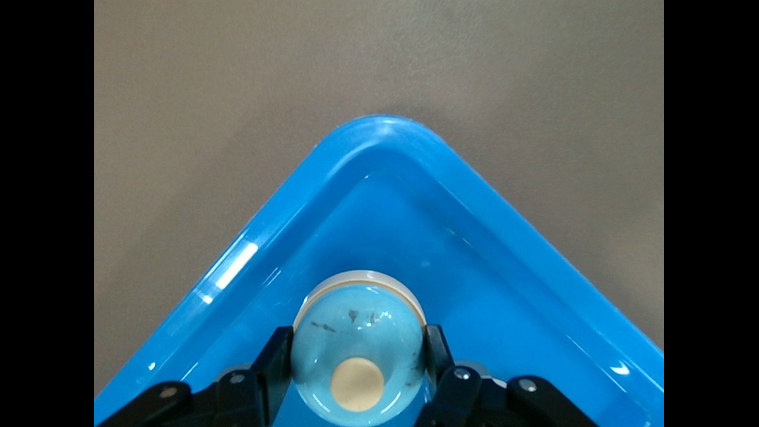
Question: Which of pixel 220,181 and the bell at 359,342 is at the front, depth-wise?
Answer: the bell at 359,342

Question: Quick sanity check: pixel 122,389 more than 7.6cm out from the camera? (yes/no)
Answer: yes

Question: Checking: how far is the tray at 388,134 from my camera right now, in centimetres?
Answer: about 15cm

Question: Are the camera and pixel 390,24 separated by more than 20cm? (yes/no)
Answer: no

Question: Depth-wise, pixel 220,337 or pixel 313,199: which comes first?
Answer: pixel 313,199

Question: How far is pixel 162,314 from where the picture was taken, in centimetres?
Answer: about 19cm

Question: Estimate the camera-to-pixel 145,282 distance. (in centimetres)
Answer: about 19cm

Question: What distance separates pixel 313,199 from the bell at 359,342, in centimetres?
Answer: about 6cm

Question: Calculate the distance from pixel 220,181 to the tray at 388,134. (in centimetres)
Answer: about 10cm

